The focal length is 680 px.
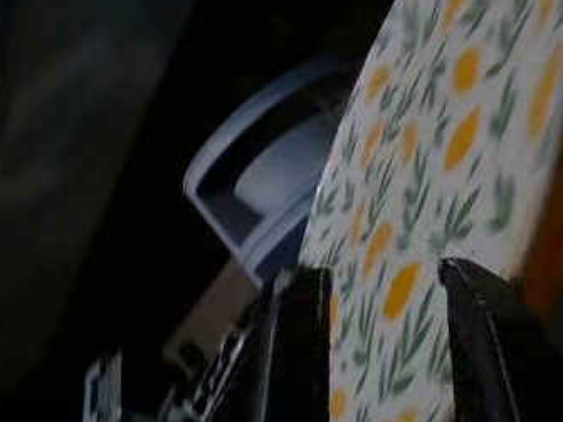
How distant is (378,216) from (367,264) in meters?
0.018

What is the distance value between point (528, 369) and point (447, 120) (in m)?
0.141

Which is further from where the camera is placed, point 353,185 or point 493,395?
point 353,185

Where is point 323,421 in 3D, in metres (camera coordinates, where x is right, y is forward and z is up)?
(0.005, 0.078, -0.024)

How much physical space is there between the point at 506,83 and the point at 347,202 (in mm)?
117

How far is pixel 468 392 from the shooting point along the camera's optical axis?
8.9 centimetres

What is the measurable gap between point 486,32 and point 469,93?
19 mm

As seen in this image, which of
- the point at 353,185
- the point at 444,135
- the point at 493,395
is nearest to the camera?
the point at 493,395

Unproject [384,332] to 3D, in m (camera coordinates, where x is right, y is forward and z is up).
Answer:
(0.031, 0.203, -0.036)

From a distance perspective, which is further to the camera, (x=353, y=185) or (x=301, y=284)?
(x=353, y=185)

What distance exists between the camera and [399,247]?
212 millimetres

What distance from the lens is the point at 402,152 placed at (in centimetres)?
23.8

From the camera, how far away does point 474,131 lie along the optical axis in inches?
7.29

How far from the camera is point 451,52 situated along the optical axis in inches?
8.70

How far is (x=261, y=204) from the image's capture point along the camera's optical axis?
24.26 inches

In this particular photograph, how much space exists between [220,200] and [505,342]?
564mm

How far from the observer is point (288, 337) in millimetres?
88

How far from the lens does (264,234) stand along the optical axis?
60.2cm

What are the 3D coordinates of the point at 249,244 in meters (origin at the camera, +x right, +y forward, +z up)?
(-0.028, 0.607, -0.029)

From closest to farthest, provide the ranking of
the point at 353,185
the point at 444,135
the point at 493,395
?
1. the point at 493,395
2. the point at 444,135
3. the point at 353,185

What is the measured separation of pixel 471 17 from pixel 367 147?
0.265ft

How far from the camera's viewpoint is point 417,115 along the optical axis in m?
0.235
